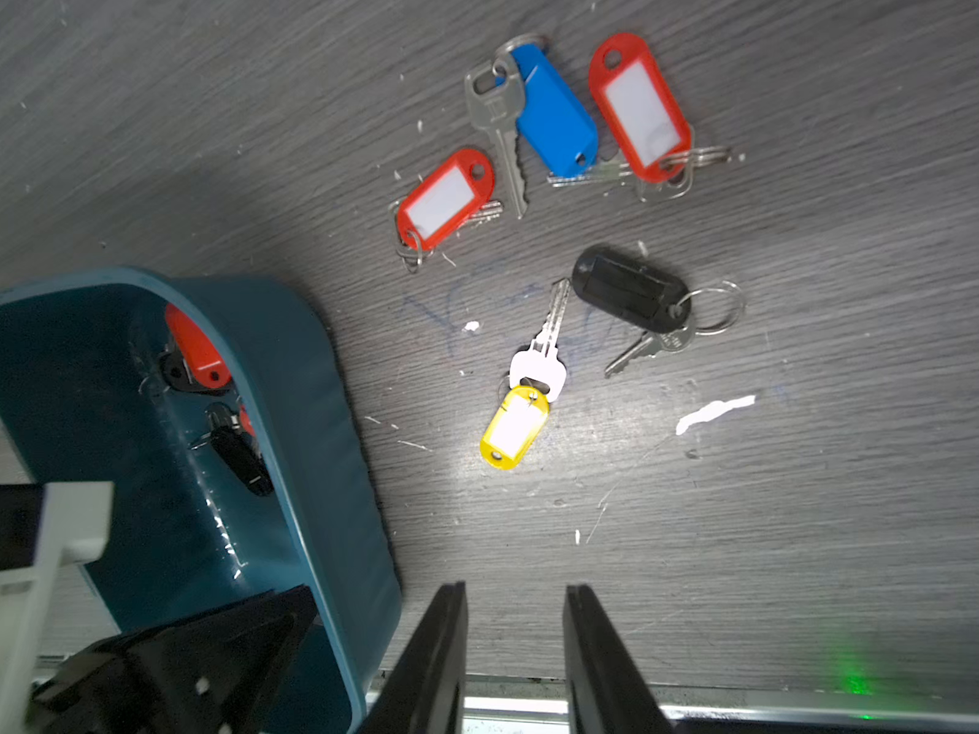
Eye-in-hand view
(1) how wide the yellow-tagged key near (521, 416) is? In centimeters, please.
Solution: Somewhere near 2.2 cm.
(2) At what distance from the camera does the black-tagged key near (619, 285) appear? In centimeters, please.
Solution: Around 16.7 cm.
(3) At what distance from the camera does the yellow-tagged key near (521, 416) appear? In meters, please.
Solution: Close to 0.197 m.
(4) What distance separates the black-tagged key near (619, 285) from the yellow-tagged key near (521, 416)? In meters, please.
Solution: Somewhere around 0.073 m.
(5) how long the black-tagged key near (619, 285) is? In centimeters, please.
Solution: I'd guess 4.9 cm.
